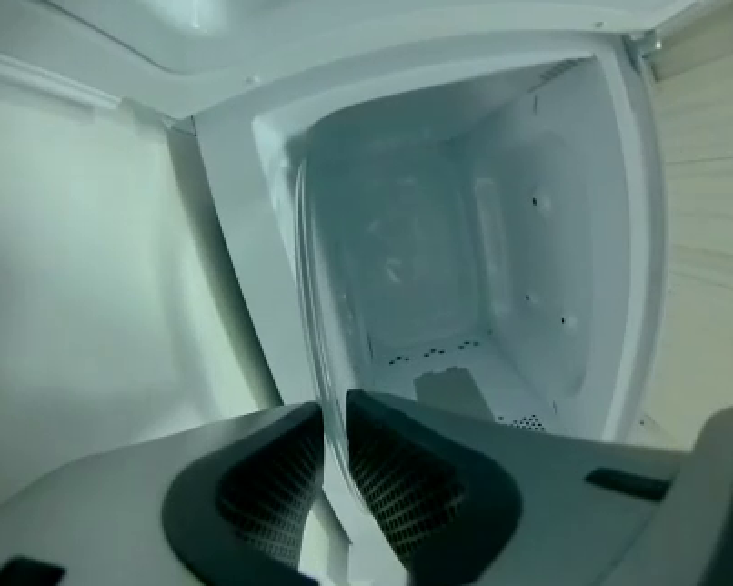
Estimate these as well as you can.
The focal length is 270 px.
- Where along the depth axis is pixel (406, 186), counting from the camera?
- 347 millimeters
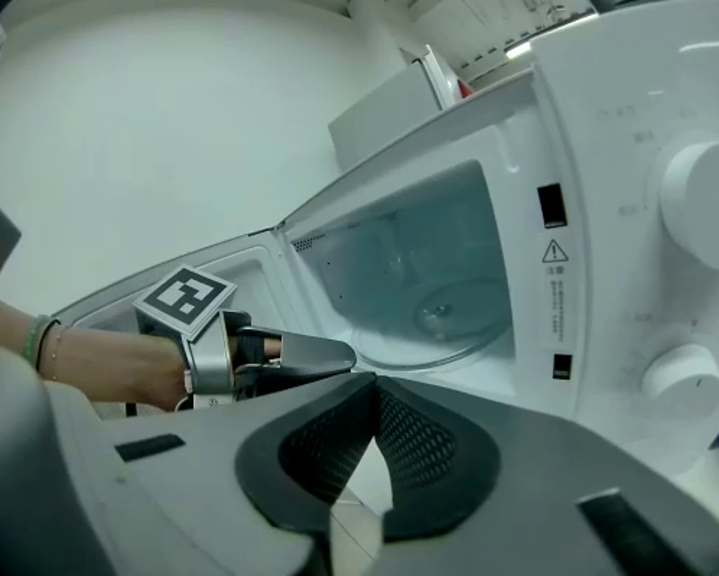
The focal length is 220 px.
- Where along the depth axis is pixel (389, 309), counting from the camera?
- 421 millimeters
